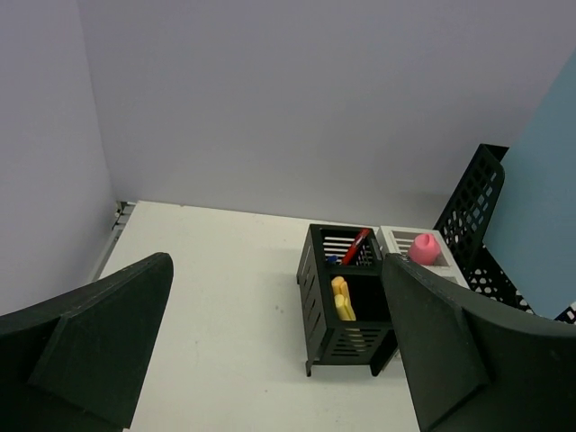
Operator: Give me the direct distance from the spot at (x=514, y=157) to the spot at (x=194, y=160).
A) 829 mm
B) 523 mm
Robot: B
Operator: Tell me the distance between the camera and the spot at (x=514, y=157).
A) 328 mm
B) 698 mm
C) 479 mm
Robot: C
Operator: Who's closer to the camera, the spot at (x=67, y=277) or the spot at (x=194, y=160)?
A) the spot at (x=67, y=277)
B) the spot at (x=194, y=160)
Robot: A
